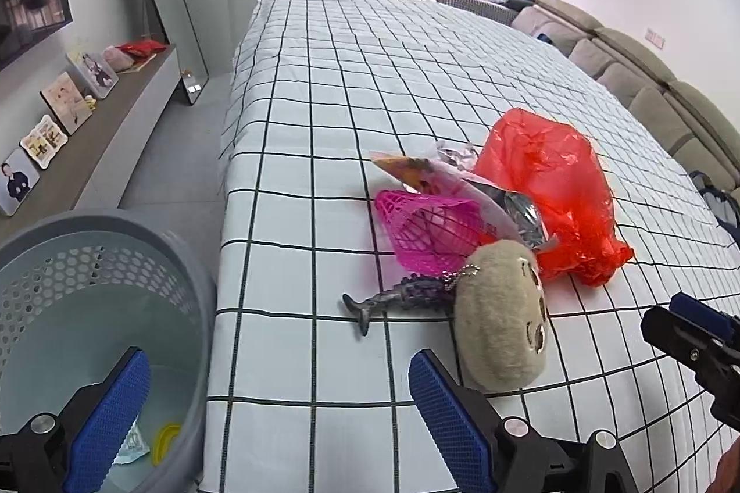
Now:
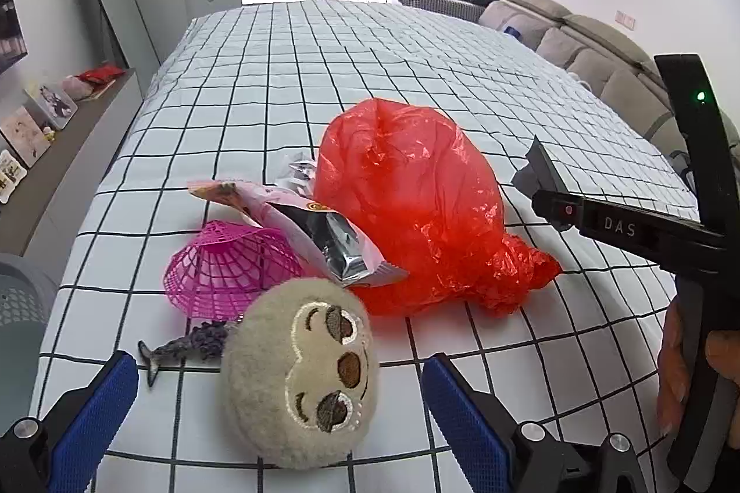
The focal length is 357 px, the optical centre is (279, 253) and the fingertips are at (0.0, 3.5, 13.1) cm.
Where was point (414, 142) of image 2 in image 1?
[567, 149]
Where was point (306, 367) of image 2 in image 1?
[530, 303]
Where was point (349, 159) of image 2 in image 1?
[513, 154]
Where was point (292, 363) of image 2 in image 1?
[524, 299]
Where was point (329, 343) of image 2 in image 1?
[534, 288]
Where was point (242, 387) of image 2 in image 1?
[496, 317]
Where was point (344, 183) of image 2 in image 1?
[514, 172]
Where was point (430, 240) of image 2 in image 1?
[573, 222]
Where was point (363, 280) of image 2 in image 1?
[539, 246]
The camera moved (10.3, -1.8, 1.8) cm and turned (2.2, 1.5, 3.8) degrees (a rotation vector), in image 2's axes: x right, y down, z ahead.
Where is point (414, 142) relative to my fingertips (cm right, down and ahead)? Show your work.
Match in image 1: (567, 149)
Lens distortion: too large to triangulate
Depth ≈ 14.0 cm
Right of the camera ≈ 5.8 cm
Down from the camera ≈ -4.8 cm
From the fingertips = (right, down, depth) − fingertips = (5.8, -4.8, 14.0) − (0.0, 3.5, 13.1) = (5.8, -8.3, 0.9) cm
If I closed now, would that point be between the fingertips? no
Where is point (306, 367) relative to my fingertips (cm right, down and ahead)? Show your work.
Match in image 1: (530, 303)
Lens distortion: too large to triangulate
Depth ≈ 11.6 cm
Right of the camera = (x − centre x) × depth / focal length = (306 − 279) × 11.6 / 357 = 0.9 cm
Down from the camera = (y − centre y) × depth / focal length = (367 − 253) × 11.6 / 357 = 3.7 cm
From the fingertips = (right, down, depth) − fingertips = (0.9, 3.7, 11.6) − (0.0, 3.5, 13.1) = (0.9, 0.2, -1.5) cm
If I closed now, would that point be between the fingertips? yes
